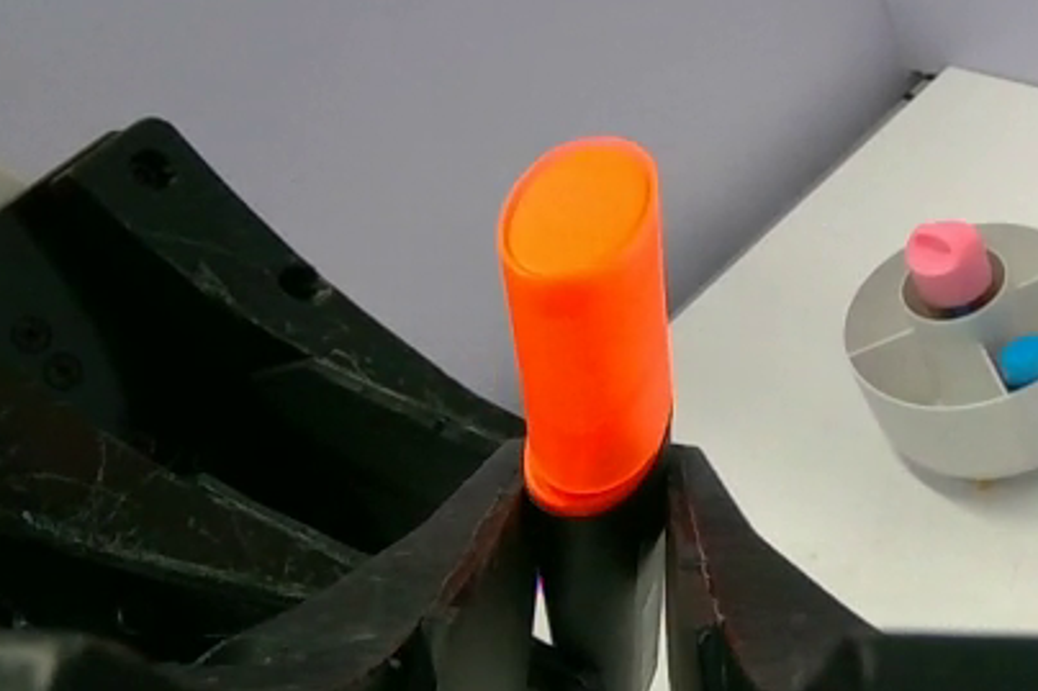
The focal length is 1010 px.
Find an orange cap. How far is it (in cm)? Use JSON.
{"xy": [579, 232], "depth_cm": 10.6}
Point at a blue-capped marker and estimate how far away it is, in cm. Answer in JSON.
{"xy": [1023, 360], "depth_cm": 55.3}
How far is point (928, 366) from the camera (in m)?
0.596
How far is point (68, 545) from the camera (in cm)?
14.3
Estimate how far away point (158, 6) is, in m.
0.606
